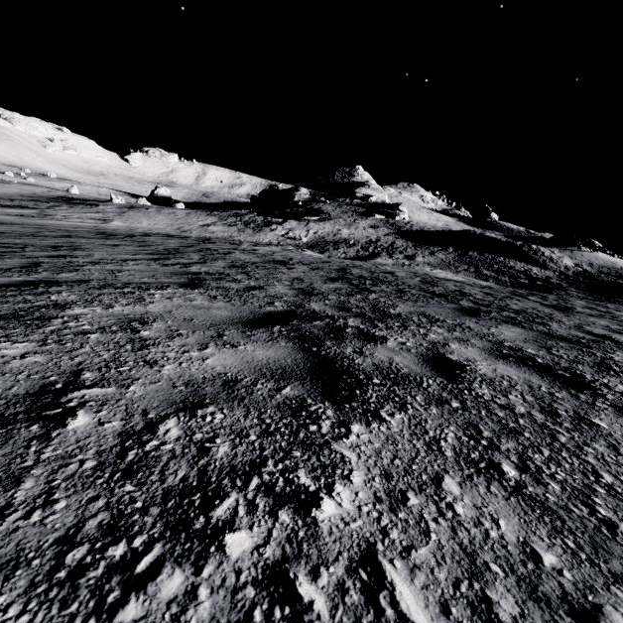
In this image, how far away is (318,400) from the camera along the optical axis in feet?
5.93

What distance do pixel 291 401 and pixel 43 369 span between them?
131cm

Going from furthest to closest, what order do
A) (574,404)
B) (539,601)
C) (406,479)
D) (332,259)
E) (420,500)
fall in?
(332,259) → (574,404) → (406,479) → (420,500) → (539,601)

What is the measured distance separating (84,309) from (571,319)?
8232 mm

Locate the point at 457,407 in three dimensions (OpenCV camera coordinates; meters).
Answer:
(0.91, 0.60, 1.98)

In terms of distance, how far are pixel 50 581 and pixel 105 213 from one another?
34.3 metres

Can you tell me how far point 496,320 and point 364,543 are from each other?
5432mm

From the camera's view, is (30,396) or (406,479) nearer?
(406,479)

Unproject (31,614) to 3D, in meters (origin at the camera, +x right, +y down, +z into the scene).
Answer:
(-0.56, 0.61, 0.65)

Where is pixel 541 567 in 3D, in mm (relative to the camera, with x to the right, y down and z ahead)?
(672, 750, 929)

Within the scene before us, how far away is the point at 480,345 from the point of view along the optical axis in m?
3.58

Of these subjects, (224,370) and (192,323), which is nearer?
(224,370)

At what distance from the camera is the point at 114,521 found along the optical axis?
876 mm

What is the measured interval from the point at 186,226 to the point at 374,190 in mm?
49069

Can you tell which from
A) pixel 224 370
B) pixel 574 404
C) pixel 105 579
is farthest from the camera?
pixel 574 404

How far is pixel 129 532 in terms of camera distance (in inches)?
33.5

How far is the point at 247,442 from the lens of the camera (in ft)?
4.31

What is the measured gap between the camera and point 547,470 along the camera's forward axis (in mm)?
1438

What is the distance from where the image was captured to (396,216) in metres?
51.1

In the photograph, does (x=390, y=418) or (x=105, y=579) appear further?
(x=390, y=418)

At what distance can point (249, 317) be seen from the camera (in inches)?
144

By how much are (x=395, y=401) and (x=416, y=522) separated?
949 millimetres

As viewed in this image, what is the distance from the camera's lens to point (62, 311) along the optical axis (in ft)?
9.19
